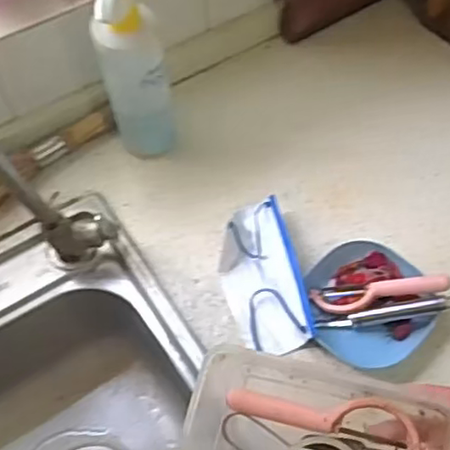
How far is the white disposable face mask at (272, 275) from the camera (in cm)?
69.1
